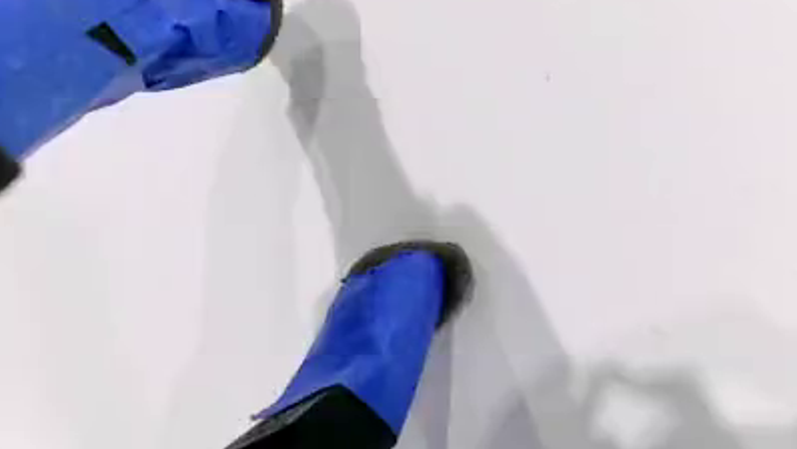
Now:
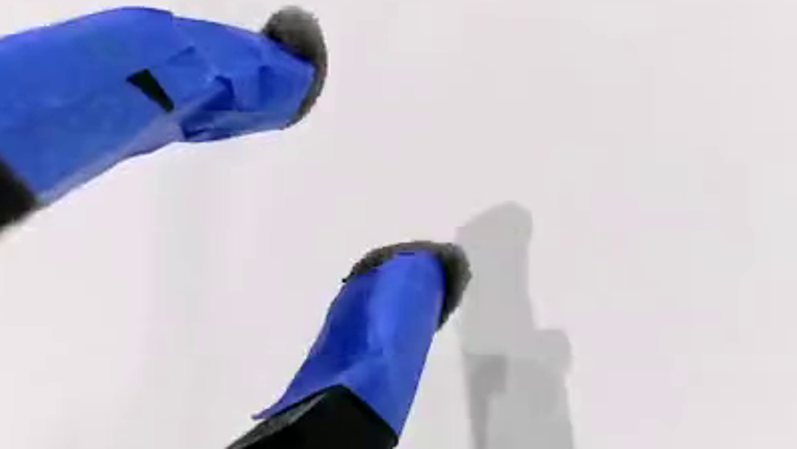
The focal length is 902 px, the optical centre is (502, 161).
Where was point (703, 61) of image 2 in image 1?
out of view
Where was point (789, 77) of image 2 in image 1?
out of view
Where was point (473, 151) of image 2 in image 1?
out of view
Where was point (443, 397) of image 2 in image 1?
[444, 196]
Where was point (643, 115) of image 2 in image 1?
out of view
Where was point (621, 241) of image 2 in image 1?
out of view
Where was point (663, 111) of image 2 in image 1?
out of view
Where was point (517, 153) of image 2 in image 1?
out of view
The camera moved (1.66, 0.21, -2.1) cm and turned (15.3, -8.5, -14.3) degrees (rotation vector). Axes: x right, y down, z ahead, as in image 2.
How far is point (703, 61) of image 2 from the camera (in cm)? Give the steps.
Match in image 1: out of view, so can't triangulate
Estimated depth ≈ 14.0 cm
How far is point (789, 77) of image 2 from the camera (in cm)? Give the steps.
Match in image 1: out of view, so can't triangulate
Estimated depth ≈ 12.9 cm
